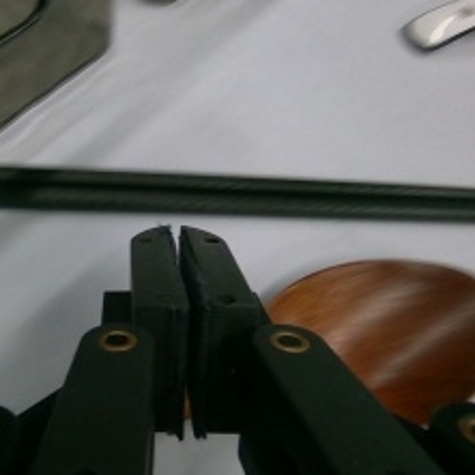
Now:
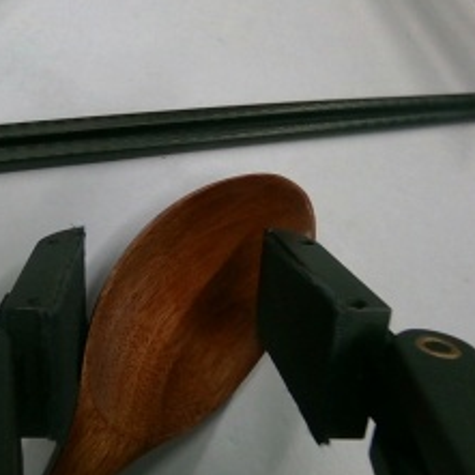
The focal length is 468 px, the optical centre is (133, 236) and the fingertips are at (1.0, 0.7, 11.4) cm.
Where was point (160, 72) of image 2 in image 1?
[338, 143]
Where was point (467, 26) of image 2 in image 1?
out of view
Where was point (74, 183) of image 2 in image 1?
[257, 233]
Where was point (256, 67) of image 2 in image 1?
[429, 149]
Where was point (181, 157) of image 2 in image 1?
[357, 225]
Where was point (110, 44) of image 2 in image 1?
[293, 112]
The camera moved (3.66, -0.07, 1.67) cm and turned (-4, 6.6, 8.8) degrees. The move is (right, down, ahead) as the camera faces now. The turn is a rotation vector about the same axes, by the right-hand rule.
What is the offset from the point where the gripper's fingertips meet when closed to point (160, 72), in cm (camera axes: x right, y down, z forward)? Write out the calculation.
In image 1: (338, 143)
Lens distortion: small
Without the rotation = (338, 143) rotated by (4, -6.6, -8.8) degrees = (261, 87)
Parallax in x = 261 - 160 = 101 px
Pixels from centre = 261 - 133 = 128 px
Depth = (focal length × move right - pixels from centre × move ahead) / parallax = (468 × 3.66 - 128 × 1.67) / 101 = (1712.88 - 213.76) / 101 = 1499.12 / 101 = 14.8 cm
Right of the camera = (x - centre x) × depth / focal length = (160 - 133) × 14.8 / 468 = 0.9 cm
Down from the camera = (y - centre y) × depth / focal length = (72 - 236) × 14.8 / 468 = -5.2 cm
From the fingertips = (right, down, depth) - fingertips = (0.9, -5.2, 14.8) - (1.0, 0.7, 11.4) = (-0.1, -5.9, 3.4) cm
Is that point where the fingertips would close? no
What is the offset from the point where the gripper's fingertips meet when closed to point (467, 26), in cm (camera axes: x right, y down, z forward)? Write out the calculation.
In image 1: out of view, so can't triangulate
Depth by eye ≈ 16.9 cm
Right of the camera ≈ 12.2 cm
Down from the camera ≈ -7.7 cm
From the fingertips = (right, down, depth) - fingertips = (12.2, -7.7, 16.9) - (1.0, 0.7, 11.4) = (11.2, -8.4, 5.5) cm
Is that point where the fingertips would close? no
